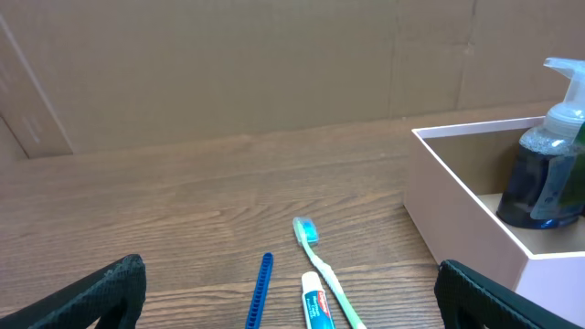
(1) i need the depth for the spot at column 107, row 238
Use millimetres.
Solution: About 373 mm
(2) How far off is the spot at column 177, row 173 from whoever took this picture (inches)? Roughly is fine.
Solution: About 20 in
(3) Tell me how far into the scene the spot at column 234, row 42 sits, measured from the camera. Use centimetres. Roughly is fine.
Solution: About 52 cm
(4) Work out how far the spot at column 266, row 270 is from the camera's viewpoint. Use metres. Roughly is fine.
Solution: About 0.30 m
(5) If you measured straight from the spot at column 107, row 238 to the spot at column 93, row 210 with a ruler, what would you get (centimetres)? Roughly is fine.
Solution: About 8 cm
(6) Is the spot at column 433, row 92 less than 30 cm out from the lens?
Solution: Nope
